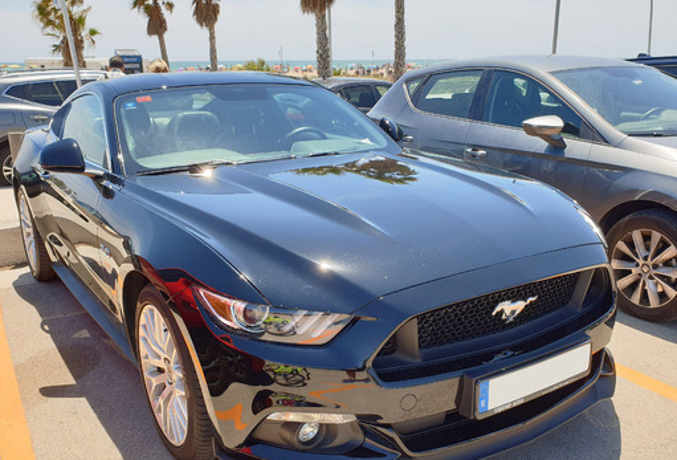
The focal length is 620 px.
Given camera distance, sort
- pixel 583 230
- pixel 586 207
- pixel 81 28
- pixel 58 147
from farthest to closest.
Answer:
pixel 81 28 > pixel 586 207 > pixel 58 147 > pixel 583 230

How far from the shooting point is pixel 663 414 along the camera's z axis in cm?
267

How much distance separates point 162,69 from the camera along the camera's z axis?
7199 millimetres

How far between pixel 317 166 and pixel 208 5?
34133 millimetres

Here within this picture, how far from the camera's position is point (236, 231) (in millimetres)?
2190

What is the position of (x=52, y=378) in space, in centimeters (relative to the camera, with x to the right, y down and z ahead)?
(-148, 77, 323)

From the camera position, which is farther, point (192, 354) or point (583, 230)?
point (583, 230)

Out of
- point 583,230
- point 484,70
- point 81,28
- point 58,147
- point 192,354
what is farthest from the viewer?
point 81,28

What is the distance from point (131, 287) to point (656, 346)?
2767 millimetres

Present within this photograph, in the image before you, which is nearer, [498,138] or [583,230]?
[583,230]

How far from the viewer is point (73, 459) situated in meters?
2.51

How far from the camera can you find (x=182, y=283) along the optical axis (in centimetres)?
211

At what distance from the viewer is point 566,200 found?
8.86 feet

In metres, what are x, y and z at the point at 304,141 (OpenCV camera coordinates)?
(-0.18, -0.48, 3.34)

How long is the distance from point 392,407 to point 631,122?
311cm

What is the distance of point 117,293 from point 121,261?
0.19 meters

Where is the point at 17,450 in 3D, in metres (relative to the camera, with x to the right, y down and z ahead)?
(-1.33, 0.92, 2.60)

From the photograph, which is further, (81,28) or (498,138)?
(81,28)

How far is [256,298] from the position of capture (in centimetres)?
191

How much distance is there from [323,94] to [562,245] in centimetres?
202

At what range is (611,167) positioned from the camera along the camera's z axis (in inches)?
150

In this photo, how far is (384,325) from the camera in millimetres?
1851

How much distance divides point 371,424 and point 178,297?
77cm
